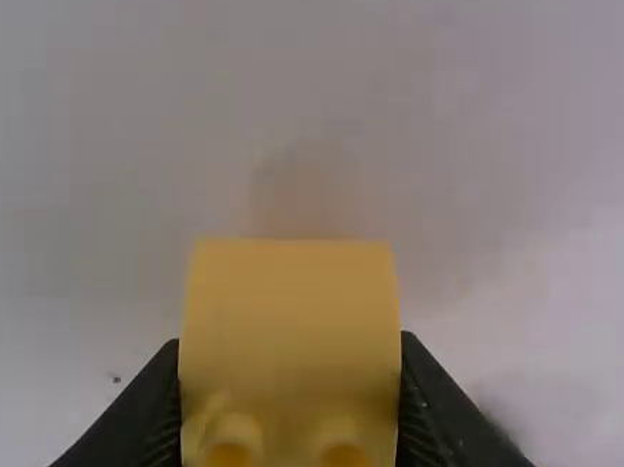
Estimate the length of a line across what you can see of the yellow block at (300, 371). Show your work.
True span ≈ 3.2 cm
Endpoints: (179, 371), (400, 371)
Span in the image = 400 - 179 = 221 px
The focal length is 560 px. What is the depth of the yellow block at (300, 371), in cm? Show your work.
Depth = focal length · true span / span in the image = 560 · 3.2 / 221 = 8.1 cm
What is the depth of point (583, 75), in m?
0.10
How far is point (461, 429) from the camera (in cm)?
6.2
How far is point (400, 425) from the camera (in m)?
0.08
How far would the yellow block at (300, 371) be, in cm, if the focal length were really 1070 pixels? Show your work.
Depth = focal length · true span / span in the image = 1070 · 3.2 / 221 = 15.5 cm
